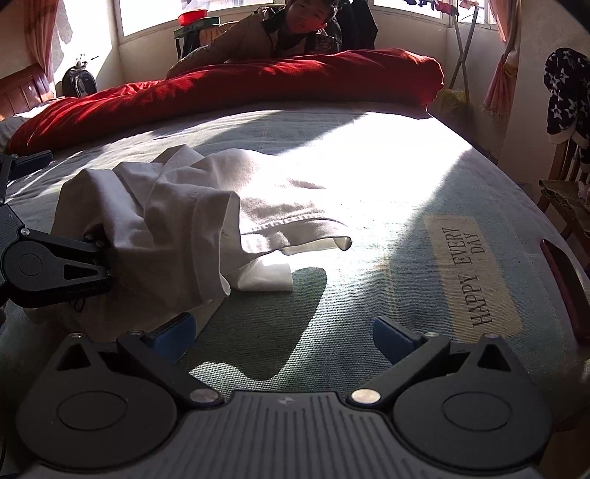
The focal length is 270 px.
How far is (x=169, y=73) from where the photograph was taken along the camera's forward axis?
0.893 meters

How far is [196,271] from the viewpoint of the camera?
0.147 metres

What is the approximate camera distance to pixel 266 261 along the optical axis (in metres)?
0.234

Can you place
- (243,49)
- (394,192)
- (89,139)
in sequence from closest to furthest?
(394,192) → (89,139) → (243,49)

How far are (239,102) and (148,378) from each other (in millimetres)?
756

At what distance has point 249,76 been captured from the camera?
62.6 centimetres

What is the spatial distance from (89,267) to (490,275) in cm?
32.9

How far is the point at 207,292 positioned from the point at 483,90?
2252 mm

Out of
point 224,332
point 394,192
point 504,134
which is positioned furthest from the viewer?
point 504,134

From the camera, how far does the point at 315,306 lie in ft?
0.668

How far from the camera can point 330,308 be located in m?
0.202

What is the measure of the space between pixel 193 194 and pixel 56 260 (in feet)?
0.323

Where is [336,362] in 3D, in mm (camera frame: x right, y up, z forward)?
(34, -73, 173)

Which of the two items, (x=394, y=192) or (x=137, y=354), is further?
(x=394, y=192)

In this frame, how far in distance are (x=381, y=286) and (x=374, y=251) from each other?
0.039m

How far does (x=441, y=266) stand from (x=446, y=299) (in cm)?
3.7

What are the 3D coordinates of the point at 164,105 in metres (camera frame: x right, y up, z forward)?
(-0.350, 0.423, 0.650)

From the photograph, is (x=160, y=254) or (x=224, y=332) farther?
(x=224, y=332)

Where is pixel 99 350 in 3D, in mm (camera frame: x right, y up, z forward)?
(-61, -32, 70)

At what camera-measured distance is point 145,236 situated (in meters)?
0.155

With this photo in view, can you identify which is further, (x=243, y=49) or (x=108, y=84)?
(x=108, y=84)

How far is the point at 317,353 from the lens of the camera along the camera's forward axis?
178mm

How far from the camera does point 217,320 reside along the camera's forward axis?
0.648 feet
